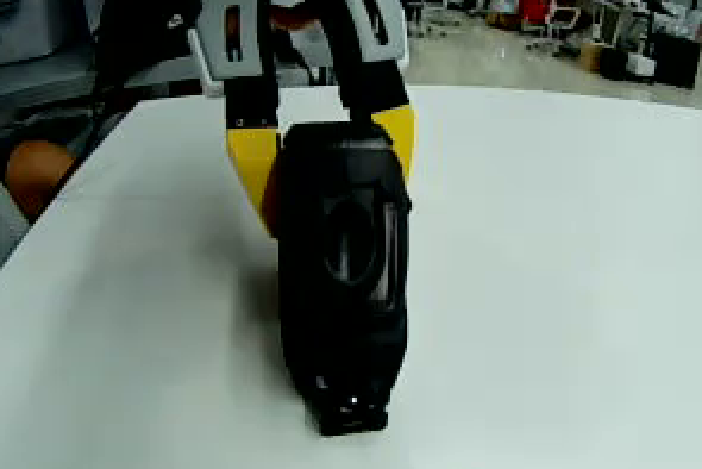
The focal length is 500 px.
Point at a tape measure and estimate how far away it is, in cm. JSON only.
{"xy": [346, 282], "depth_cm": 16.3}
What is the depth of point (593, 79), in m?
3.533
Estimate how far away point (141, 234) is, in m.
0.283
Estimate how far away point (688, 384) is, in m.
0.181
